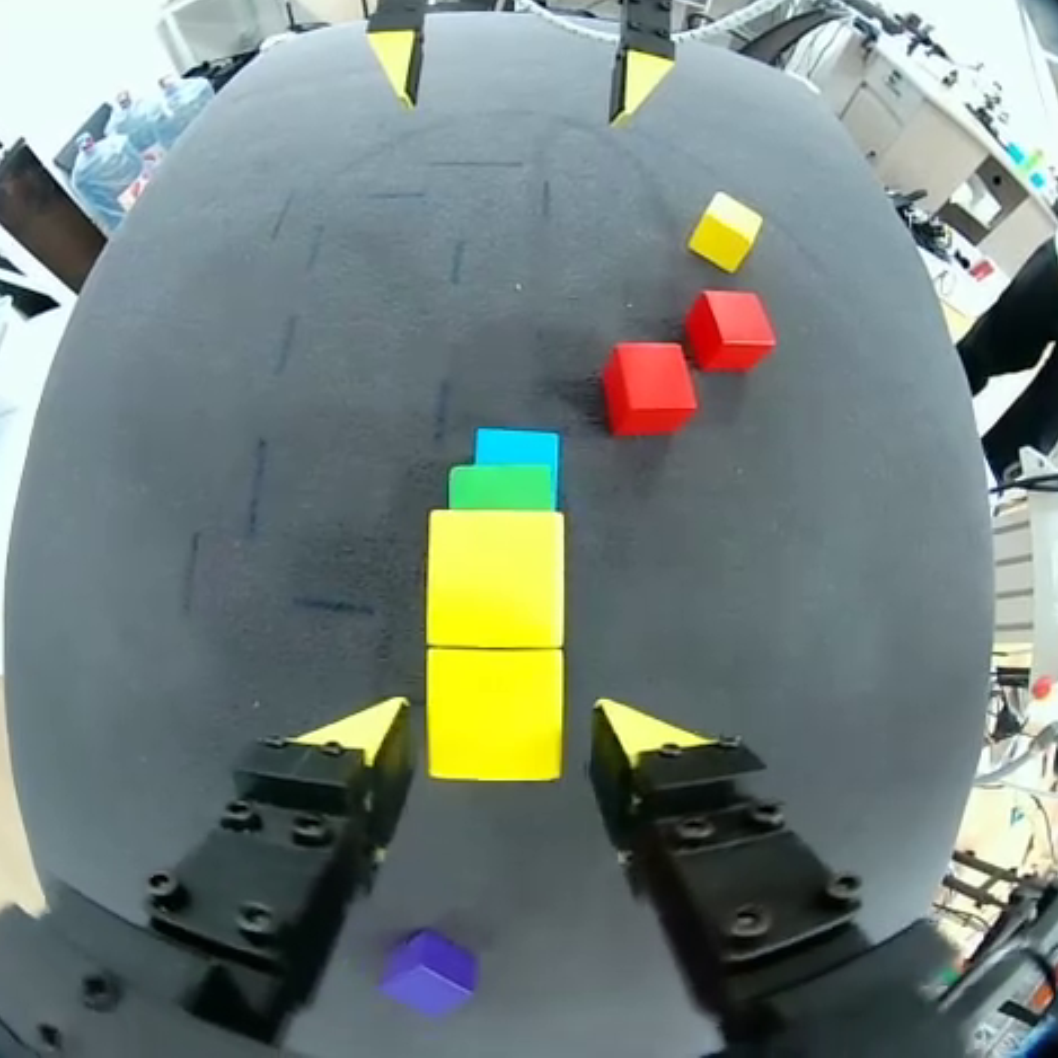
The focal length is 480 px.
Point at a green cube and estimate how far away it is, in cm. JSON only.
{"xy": [474, 483], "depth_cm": 14.0}
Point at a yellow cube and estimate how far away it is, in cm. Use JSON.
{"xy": [495, 702], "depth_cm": 10.5}
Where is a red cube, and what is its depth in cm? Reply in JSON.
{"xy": [650, 398], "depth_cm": 17.8}
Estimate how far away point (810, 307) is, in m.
0.224
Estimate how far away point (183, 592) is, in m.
0.191
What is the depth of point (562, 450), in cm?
20.4
